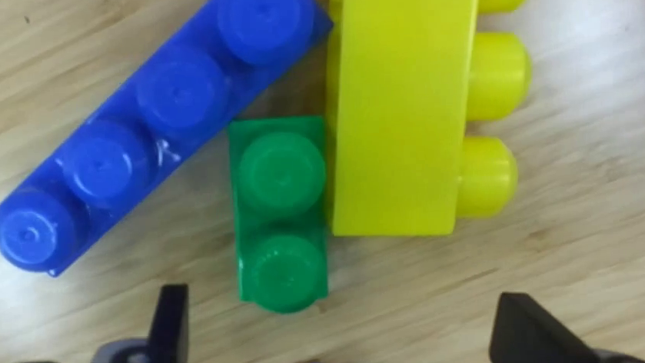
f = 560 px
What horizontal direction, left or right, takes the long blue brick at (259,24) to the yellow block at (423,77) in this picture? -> right
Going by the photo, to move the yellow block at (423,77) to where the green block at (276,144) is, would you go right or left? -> left
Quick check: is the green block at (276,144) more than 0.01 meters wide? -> yes
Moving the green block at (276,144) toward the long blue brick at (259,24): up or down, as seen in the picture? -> up
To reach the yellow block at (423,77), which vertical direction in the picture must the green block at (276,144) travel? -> up
